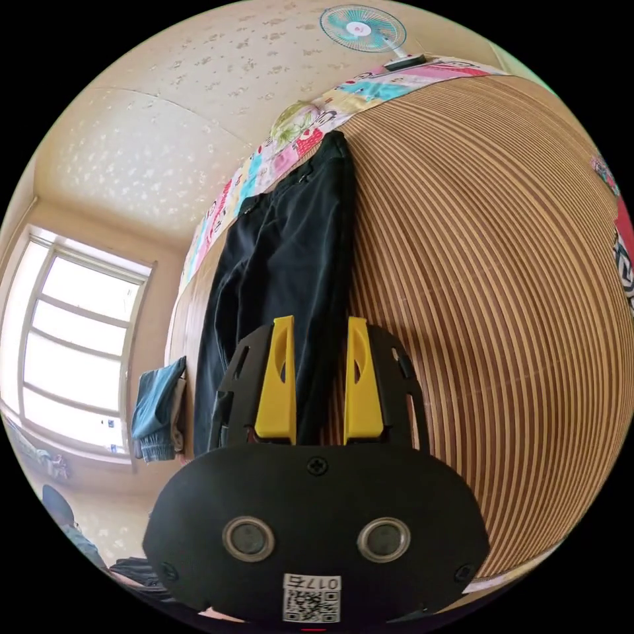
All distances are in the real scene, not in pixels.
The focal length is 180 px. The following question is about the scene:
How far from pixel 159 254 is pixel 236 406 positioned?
6.811 ft

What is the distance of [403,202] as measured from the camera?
144 millimetres

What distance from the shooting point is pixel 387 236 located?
0.494ft

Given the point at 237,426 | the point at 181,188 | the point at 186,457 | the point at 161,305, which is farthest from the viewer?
the point at 161,305

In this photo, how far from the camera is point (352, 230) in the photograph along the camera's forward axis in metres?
0.179

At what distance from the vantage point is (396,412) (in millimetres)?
64

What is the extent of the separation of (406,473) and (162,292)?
196.8 cm

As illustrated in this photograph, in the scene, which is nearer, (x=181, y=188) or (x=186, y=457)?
(x=186, y=457)

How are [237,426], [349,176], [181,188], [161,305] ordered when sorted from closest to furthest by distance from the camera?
[237,426], [349,176], [181,188], [161,305]

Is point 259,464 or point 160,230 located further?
point 160,230

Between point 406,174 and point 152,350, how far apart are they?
1.861 m

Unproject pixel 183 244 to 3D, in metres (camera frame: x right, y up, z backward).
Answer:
(-1.306, 0.782, -1.471)

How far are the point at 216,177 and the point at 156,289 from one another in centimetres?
109.6

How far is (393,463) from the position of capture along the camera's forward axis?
0.142 ft

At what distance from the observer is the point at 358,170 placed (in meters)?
0.196

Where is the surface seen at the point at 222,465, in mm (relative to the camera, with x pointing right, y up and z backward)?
(-28, -43, -42)

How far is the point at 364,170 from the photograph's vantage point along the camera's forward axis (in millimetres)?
189

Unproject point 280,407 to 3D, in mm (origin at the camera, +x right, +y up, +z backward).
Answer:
(-14, -33, -68)

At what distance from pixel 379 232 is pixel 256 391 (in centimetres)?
16.7

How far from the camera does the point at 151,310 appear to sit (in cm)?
126.4

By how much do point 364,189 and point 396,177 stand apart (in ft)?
0.138

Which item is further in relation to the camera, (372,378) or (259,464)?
(372,378)

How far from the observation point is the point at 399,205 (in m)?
0.147
